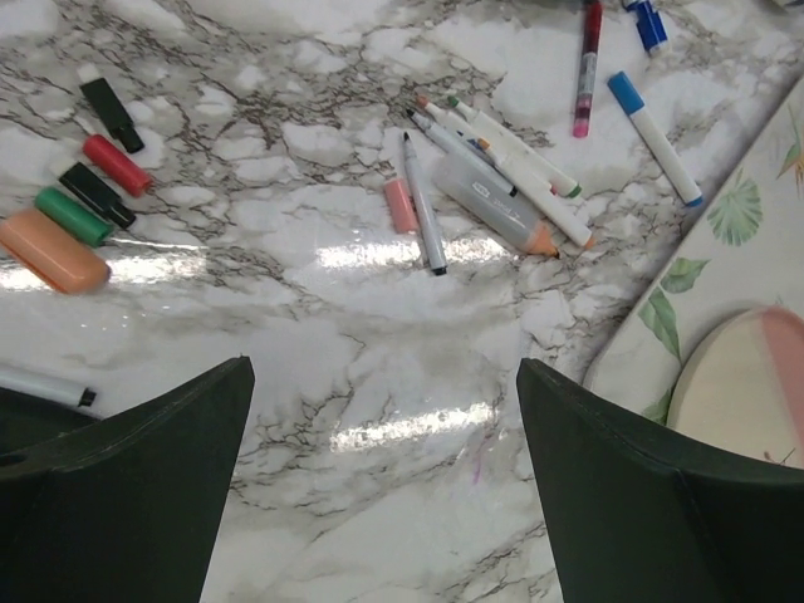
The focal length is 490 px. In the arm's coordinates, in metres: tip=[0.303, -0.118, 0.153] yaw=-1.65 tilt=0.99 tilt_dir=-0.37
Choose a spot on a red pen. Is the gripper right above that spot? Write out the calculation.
Red pen: pixel (591, 53)
Spot straight below the gripper: (297, 354)
Error right in the picture ≈ 0.201 m
Error up in the picture ≈ 0.208 m
Picture right, in the arm's axes = (cos(yaw), sin(yaw)) = (cos(-1.65), sin(-1.65)) = (-0.079, -0.997)
Picture up, in the arm's axes = (-sin(yaw), cos(yaw)) = (0.997, -0.079)
Move = error right · picture right + error up · picture up = 0.201 · (-0.079, -0.997) + 0.208 · (0.997, -0.079) = (0.191, -0.217) m
Target = tip + move = (0.303, -0.118) + (0.191, -0.217) = (0.494, -0.335) m
Length of the move = √(0.191² + (-0.217)²) = 0.289 m
Lined up (within 0.02 m)? 0.289 ≥ 0.02, so no
